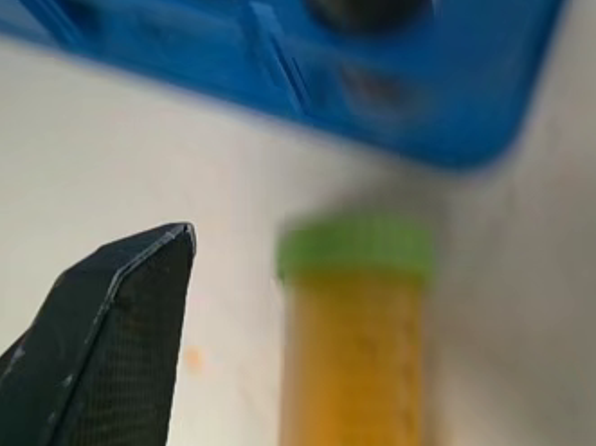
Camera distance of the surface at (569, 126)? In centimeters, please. 17.5 cm.
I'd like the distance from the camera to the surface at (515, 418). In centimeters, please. 15.1 cm.
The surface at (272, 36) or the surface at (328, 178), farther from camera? The surface at (328, 178).
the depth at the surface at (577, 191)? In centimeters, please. 16.9 cm.
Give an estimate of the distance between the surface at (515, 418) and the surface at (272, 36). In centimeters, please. 9.8 cm.
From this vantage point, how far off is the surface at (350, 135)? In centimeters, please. 18.2 cm.
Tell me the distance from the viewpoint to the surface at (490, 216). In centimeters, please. 17.2 cm.
